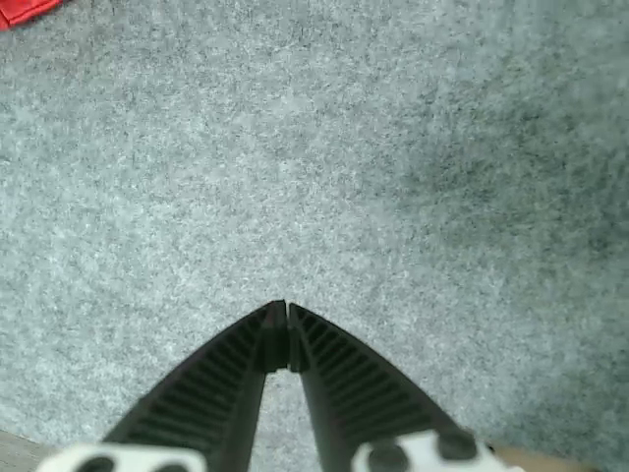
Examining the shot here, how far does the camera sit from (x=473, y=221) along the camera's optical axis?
20.4cm

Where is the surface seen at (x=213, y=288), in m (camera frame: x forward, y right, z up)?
(0.230, -0.051, -0.027)

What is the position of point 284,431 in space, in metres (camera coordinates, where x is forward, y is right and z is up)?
(0.235, -0.015, -0.103)

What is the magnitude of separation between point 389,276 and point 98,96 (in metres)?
0.173

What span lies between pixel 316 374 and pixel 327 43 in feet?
0.521

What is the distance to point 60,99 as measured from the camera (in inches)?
9.11

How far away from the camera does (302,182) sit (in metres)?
0.215

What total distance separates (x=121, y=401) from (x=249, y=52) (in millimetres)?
198

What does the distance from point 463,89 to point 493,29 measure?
2.7 centimetres

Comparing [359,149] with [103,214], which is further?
[103,214]

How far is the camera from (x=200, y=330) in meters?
0.235

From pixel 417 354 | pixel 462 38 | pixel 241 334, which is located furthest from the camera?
pixel 417 354

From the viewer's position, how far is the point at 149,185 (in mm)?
229

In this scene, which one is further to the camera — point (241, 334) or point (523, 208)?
point (523, 208)

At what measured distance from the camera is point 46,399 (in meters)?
0.257

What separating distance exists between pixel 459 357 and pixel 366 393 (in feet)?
0.444

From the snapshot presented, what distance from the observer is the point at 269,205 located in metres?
0.219

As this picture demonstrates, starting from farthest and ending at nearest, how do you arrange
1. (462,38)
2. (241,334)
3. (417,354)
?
(417,354) > (462,38) > (241,334)

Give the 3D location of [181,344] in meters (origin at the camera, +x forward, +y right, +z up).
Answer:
(0.238, -0.070, -0.058)

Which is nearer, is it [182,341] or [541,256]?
[541,256]

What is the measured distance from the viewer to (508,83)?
19.4cm

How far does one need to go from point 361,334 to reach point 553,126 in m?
0.128

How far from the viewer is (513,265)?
20.3cm
